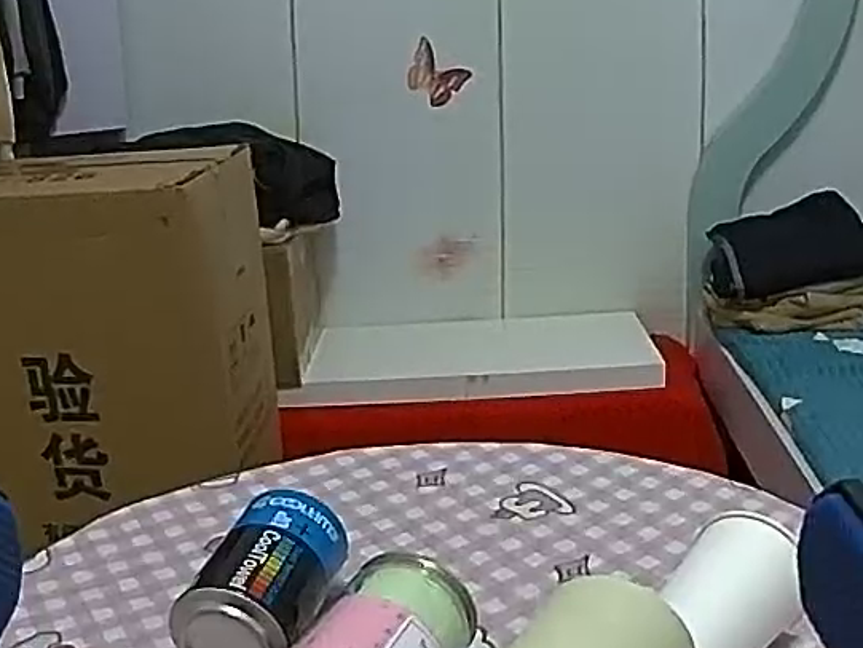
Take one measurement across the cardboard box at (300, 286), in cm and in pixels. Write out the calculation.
Real span ≈ 25.0 cm
Edges: (297, 227), (306, 366)
Span in pixels = √((306 - 297)² + (366 - 227)²) = 139 px
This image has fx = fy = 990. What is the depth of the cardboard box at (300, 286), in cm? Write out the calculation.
Distance from the camera = focal length · real span / span in pixels = 990 · 25.0 / 139 = 178.1 cm
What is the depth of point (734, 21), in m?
1.841
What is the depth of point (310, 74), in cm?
190.4
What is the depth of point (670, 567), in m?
0.550
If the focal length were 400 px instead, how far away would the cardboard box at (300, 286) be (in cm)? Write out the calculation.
Distance from the camera = focal length · real span / span in pixels = 400 · 25.0 / 139 = 71.9 cm
